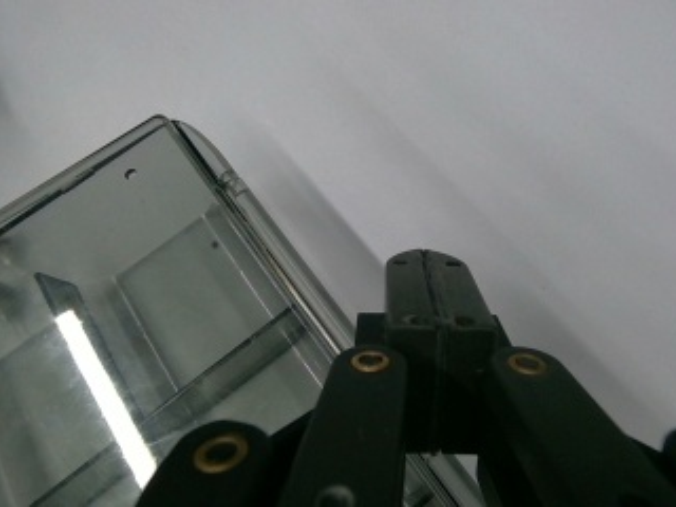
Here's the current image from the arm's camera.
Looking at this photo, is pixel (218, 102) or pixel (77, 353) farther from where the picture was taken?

pixel (218, 102)

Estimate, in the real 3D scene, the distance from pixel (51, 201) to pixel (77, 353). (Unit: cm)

6.6

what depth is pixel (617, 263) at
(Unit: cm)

14.3

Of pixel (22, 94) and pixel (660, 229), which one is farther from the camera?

pixel (22, 94)

